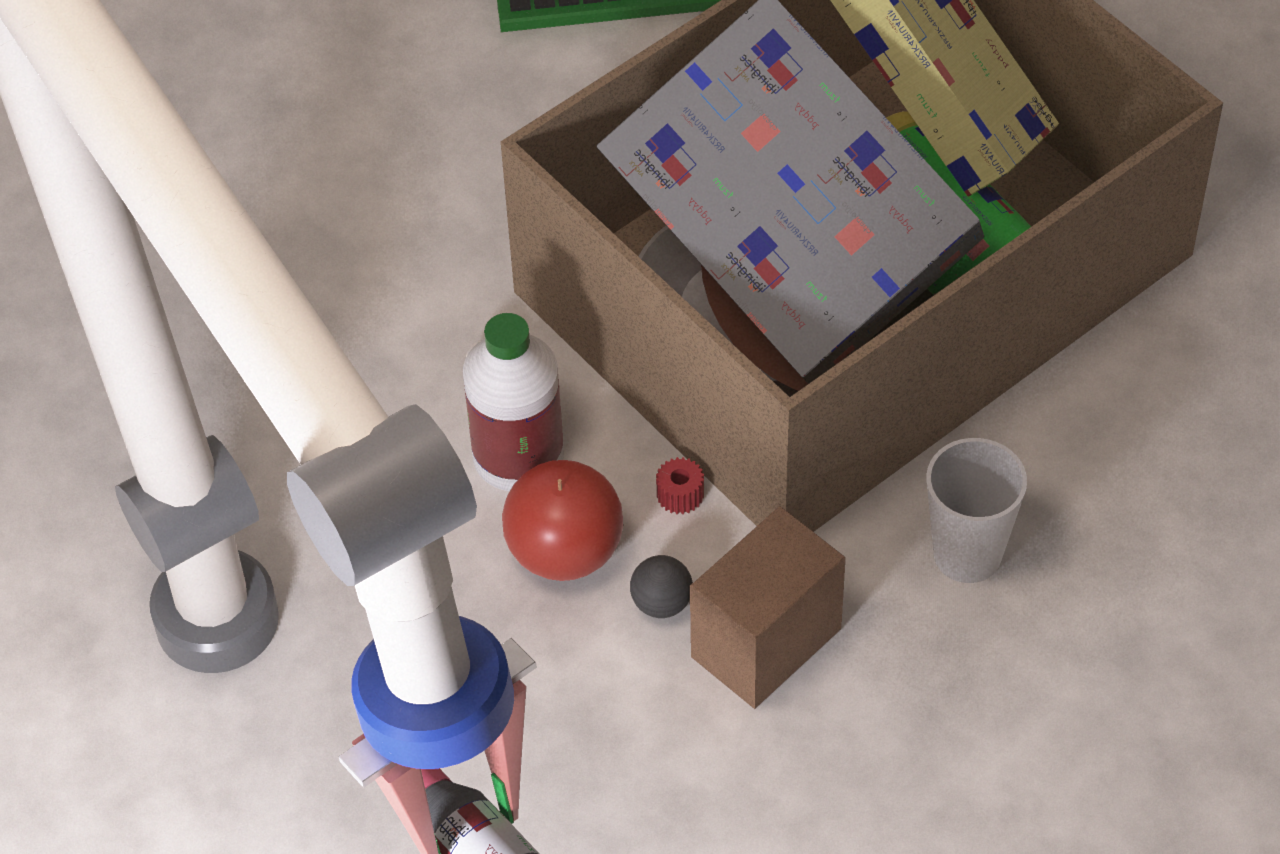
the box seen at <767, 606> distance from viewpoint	1.99 m
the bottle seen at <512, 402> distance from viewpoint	2.07 m
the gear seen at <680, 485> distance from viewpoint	2.13 m
